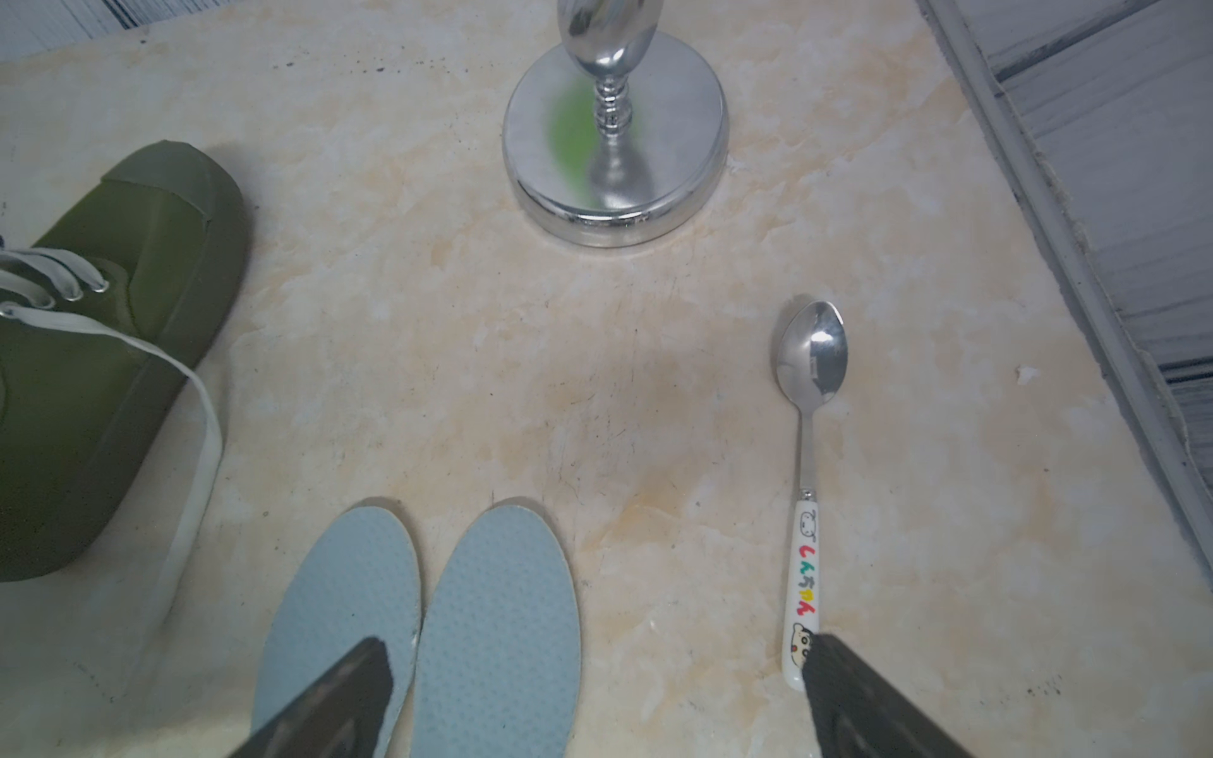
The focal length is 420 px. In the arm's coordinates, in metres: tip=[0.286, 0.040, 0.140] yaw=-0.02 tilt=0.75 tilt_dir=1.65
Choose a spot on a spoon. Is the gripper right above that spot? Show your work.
Spoon: pixel (808, 458)
Going straight down, the gripper lands at: (626, 578)
Offset right in the picture ≈ 0.097 m
Offset up in the picture ≈ 0.058 m
Picture right, in the arm's axes = (cos(yaw), sin(yaw)) = (cos(-0.02), sin(-0.02)) = (1.000, -0.020)
Picture up, in the arm's axes = (-sin(yaw), cos(yaw)) = (0.020, 1.000)
Move = offset right × picture right + offset up × picture up = 0.097 × (1.000, -0.020) + 0.058 × (0.020, 1.000) = (0.098, 0.056) m
New position = tip + move = (0.286, 0.040) + (0.098, 0.056) = (0.384, 0.096) m
Length of the move = √(0.098² + 0.056²) = 0.113 m
Lined up (within 0.02 m)? 0.113 ≥ 0.02, so no
